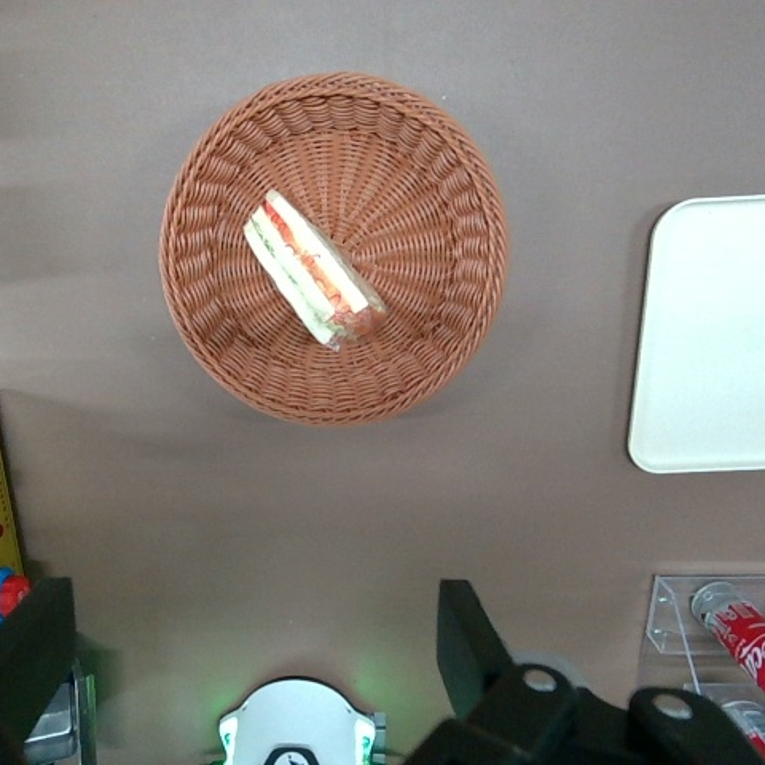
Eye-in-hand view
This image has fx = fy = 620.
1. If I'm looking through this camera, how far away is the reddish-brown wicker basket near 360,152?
It's about 53.1 cm away.
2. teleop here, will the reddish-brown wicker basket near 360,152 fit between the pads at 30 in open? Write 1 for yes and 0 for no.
1
